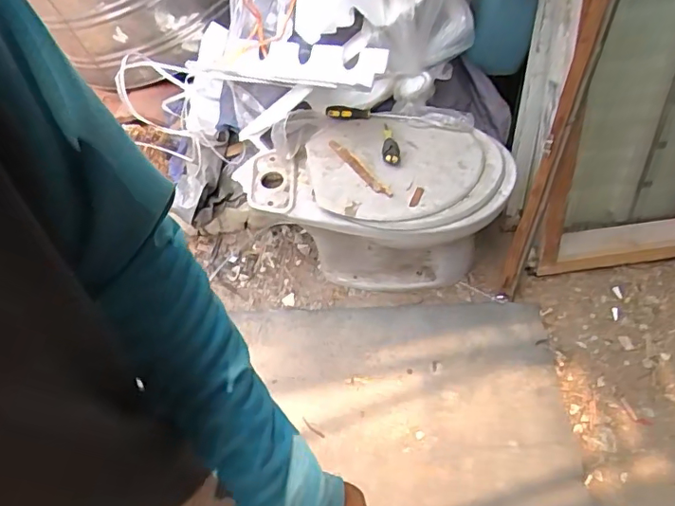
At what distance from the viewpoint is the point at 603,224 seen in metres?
1.64

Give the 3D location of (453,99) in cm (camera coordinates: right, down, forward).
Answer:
(32.6, -43.3, 150.3)

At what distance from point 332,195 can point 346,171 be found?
7.9cm

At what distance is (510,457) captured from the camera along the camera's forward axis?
1.22 meters

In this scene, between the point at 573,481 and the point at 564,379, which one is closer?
the point at 573,481

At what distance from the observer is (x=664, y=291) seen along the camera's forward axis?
5.009 ft

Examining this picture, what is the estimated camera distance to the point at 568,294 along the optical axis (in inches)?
59.17

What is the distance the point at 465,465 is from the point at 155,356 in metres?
1.04

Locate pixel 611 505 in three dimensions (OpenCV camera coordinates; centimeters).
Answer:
(60.6, 55.8, 118.0)

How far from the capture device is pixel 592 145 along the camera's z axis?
1380 mm

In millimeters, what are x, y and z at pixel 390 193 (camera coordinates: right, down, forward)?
(117, -131, 1185)

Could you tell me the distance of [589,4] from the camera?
1054 millimetres

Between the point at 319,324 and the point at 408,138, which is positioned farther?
the point at 319,324

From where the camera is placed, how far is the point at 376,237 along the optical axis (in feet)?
3.97

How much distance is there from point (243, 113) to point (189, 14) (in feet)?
1.97

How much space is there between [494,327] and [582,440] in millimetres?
327

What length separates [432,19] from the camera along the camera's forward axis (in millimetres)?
1211

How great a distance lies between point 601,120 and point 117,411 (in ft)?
4.40

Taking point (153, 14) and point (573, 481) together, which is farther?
point (153, 14)

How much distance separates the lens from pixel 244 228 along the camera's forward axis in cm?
163.6

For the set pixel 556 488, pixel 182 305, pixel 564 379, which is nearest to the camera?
pixel 182 305

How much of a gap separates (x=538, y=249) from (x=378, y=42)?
0.67m

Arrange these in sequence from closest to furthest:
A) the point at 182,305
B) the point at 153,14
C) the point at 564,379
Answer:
1. the point at 182,305
2. the point at 564,379
3. the point at 153,14
